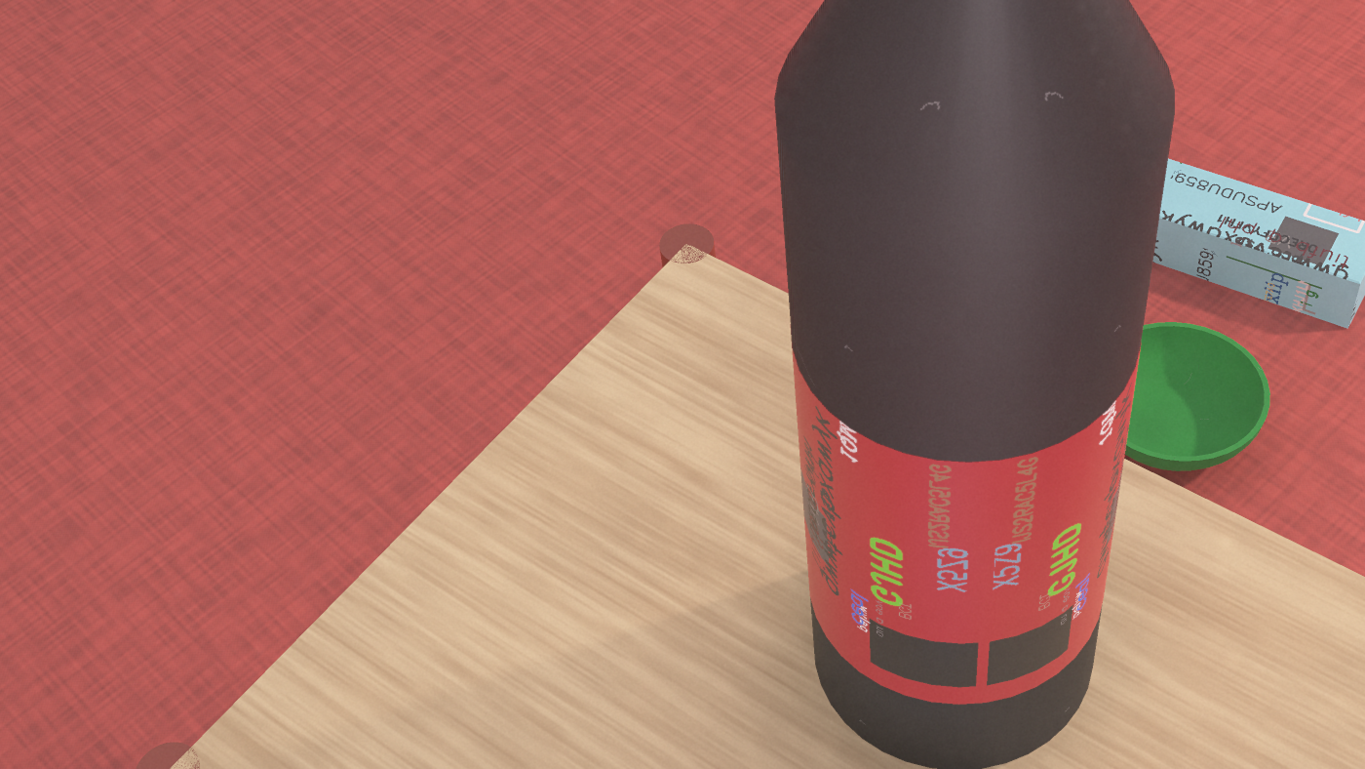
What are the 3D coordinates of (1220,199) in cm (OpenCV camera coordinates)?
(30.7, -10.6, 106.9)

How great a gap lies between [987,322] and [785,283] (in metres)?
0.703

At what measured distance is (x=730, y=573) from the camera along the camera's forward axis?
2.033 feet

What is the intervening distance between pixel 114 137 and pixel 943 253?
970mm

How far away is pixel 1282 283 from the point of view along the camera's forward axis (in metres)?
1.051

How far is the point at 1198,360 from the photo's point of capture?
102.7 cm

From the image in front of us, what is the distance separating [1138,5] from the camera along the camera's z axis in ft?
4.066

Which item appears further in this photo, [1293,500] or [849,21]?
[1293,500]

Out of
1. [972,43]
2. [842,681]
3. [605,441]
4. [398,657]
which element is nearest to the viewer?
[972,43]

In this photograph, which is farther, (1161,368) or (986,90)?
(1161,368)

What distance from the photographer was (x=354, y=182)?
1200 millimetres

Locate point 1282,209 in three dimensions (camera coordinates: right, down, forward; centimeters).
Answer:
(34.0, -9.9, 106.0)

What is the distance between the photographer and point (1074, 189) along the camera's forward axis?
1.270 feet

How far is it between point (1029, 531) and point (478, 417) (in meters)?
0.628

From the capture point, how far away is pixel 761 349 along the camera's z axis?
680 mm

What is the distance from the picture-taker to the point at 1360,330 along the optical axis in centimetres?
104.8

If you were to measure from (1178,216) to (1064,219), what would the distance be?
70.7 centimetres
